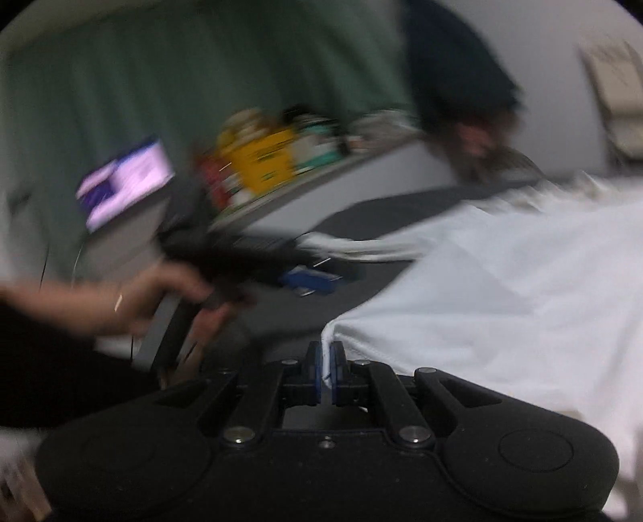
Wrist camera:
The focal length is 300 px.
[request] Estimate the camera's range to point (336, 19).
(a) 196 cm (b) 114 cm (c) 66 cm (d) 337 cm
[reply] b
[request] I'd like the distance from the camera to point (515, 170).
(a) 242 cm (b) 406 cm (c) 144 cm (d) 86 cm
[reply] c
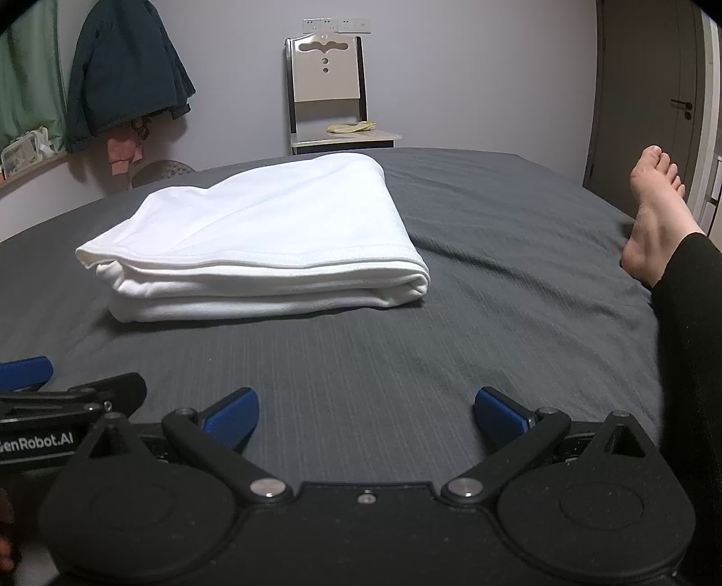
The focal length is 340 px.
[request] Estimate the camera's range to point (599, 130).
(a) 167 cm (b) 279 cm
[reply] a
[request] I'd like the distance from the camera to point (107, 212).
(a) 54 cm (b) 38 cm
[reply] b
